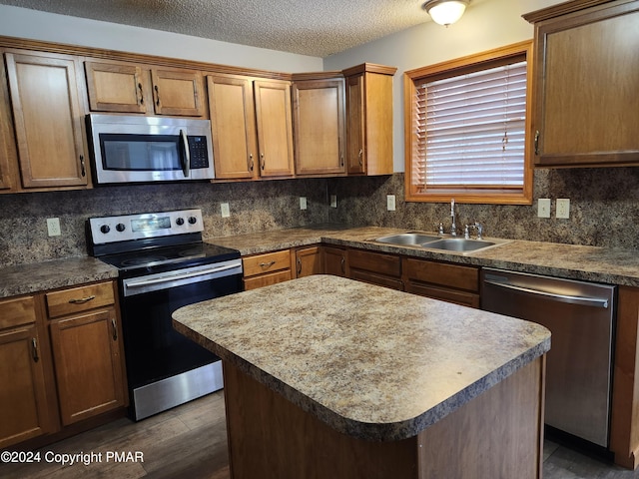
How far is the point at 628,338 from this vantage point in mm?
1895

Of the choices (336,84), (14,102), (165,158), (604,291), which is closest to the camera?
(604,291)

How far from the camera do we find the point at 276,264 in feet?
10.3

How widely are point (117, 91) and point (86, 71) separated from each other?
19 centimetres

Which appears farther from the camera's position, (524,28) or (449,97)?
(449,97)

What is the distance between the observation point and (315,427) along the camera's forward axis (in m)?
1.21

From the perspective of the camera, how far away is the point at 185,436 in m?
2.40

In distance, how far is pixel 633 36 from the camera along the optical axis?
1947mm

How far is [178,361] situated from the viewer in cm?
268

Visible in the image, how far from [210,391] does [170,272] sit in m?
0.83

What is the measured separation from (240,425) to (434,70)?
8.84 feet

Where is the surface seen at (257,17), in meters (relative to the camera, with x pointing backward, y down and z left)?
(-2.89, -1.45, 0.41)

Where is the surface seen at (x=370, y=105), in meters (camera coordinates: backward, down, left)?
(-3.34, -1.01, -0.39)

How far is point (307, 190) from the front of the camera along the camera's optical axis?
4051mm

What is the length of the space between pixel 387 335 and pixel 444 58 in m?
2.48

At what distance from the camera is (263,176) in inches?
133

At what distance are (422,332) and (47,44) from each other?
8.19 ft

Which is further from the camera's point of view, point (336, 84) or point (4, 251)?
point (336, 84)

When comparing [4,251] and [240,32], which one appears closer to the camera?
[4,251]

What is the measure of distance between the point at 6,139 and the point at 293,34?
2.01 metres

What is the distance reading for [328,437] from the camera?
3.83 feet

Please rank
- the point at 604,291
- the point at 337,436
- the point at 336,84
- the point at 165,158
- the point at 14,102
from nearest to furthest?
the point at 337,436 < the point at 604,291 < the point at 14,102 < the point at 165,158 < the point at 336,84

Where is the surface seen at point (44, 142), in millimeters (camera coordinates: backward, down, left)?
(-2469, -544, 1536)
